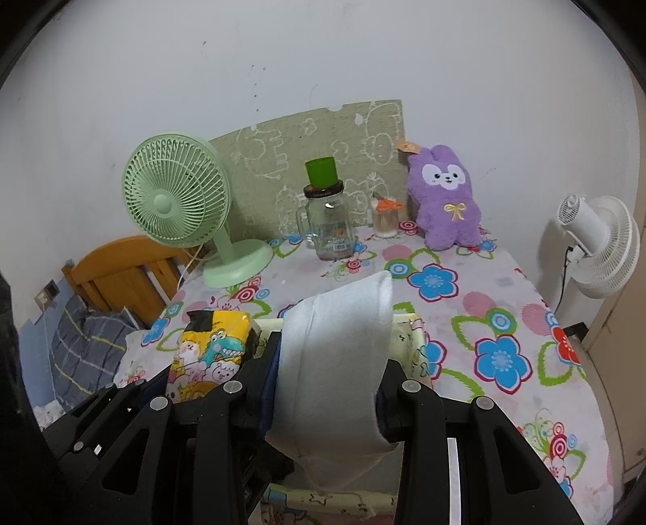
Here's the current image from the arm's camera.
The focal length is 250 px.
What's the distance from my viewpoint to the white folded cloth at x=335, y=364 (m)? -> Approximately 0.082 m.
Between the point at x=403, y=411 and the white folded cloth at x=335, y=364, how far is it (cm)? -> Approximately 2.9 cm.
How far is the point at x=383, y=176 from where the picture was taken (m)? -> Approximately 0.504 m.
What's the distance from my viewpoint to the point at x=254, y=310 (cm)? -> Approximately 40.0 cm.
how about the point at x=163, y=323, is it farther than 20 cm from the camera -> Yes.
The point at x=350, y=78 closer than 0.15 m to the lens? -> No.
